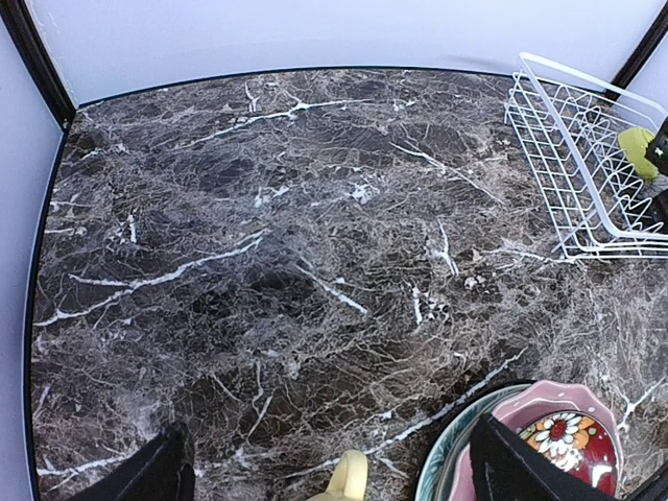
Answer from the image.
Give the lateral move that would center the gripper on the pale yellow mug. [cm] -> 1.1 to the right
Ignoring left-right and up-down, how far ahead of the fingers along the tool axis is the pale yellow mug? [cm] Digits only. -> 5.6
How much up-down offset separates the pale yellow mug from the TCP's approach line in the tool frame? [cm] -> 13.0 down
